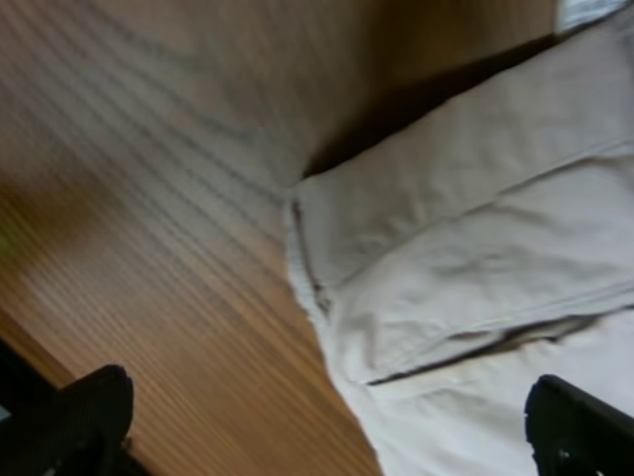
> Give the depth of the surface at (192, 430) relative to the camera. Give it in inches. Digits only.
10.8
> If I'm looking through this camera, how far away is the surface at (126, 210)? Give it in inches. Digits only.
7.7
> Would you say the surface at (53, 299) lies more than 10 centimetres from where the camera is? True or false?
True.
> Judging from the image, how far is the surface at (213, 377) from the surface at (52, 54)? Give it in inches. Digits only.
6.8
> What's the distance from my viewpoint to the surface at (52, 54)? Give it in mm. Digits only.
165
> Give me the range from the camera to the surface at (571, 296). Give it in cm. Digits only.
17.0
